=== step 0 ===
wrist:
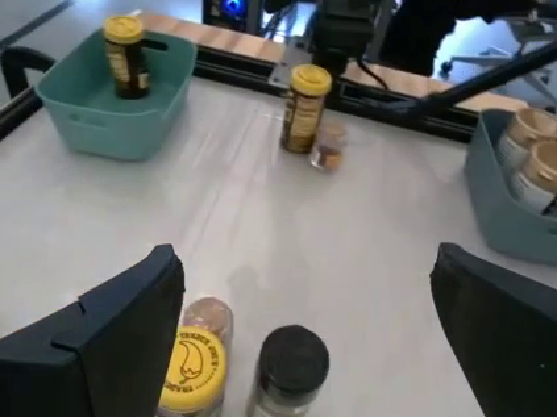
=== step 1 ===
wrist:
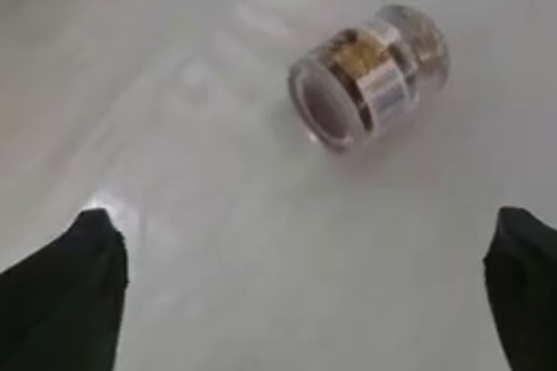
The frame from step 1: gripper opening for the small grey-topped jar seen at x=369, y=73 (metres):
0.040
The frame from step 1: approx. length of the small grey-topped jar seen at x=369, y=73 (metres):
0.064
